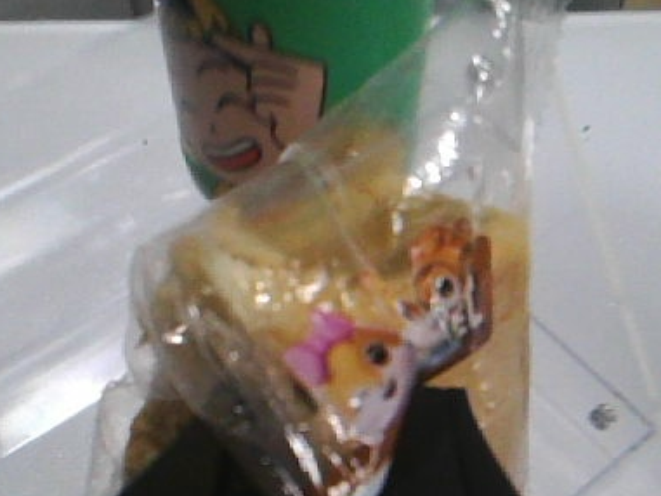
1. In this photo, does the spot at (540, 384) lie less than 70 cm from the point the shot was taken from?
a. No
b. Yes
b
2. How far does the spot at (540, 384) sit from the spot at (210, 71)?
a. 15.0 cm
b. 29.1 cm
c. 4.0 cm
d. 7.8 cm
b
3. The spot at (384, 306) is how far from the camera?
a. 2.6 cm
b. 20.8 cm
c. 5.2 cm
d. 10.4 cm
d
